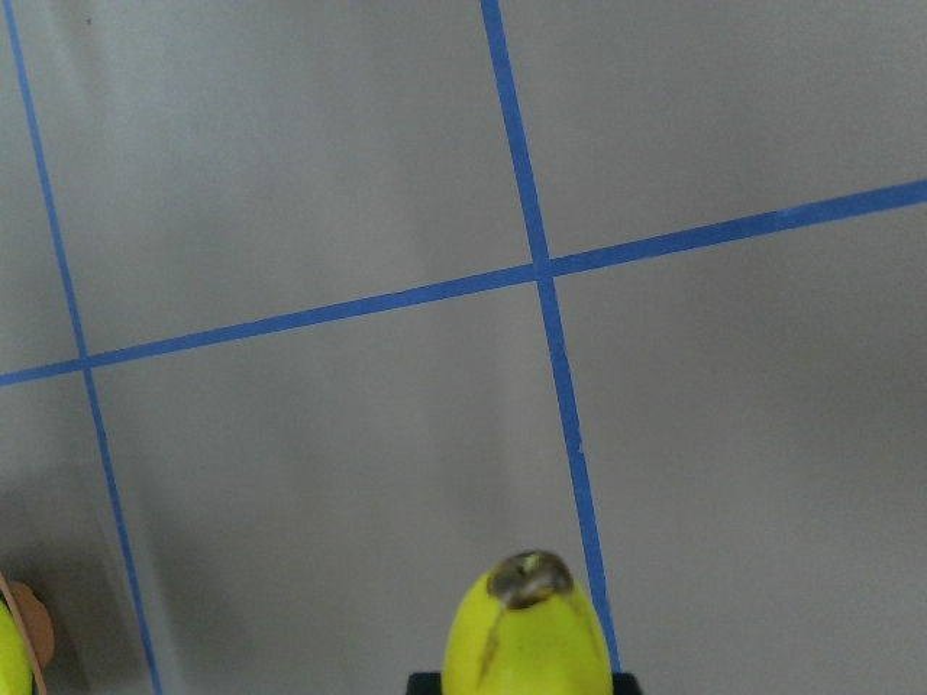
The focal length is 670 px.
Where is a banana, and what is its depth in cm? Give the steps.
Position in the image: (526, 636)
Edges: (454, 622), (597, 622)
Size in the image = 597 - 454 = 143 px
Real size ≈ 2.8 cm
Distance = focal length · real size / size in the image = 670 · 2.8 / 143 = 13.1 cm
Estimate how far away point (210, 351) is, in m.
0.488
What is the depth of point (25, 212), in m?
0.554
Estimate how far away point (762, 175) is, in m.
0.321
